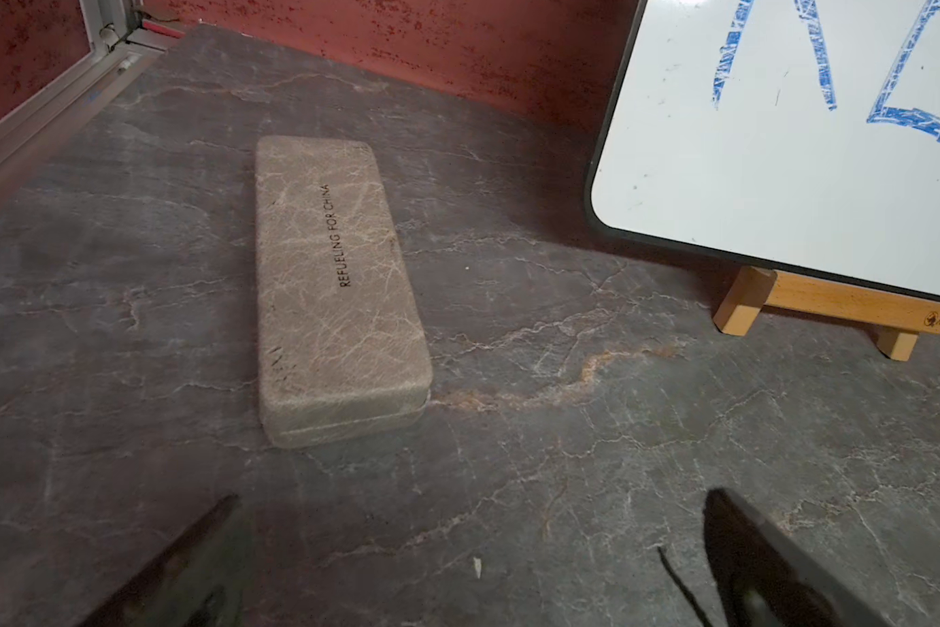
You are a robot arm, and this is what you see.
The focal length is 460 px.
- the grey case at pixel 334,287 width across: 6.4 centimetres
